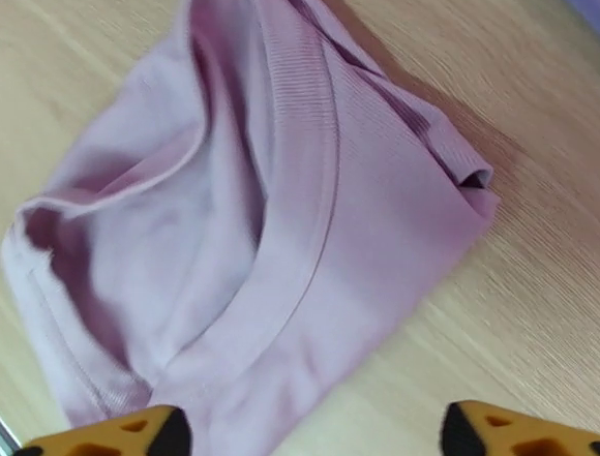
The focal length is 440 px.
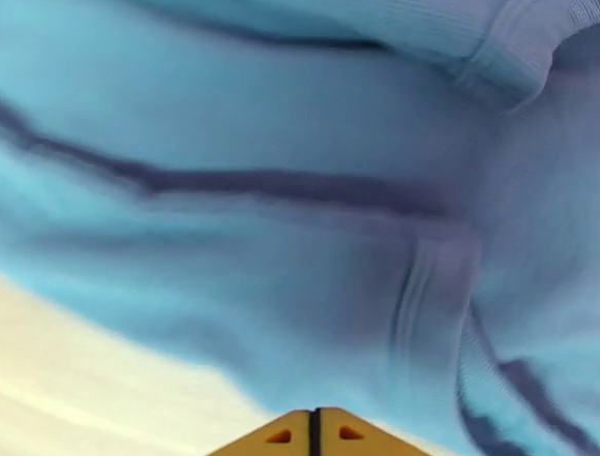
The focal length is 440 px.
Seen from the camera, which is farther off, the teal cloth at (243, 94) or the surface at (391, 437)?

the teal cloth at (243, 94)

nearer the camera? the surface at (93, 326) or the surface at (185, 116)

the surface at (185, 116)

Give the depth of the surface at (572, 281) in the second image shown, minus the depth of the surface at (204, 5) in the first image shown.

-0.036 metres

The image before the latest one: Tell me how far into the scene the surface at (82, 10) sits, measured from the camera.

around 0.224 metres

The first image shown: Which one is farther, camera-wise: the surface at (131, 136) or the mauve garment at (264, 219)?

the surface at (131, 136)

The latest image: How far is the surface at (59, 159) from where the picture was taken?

around 0.129 metres

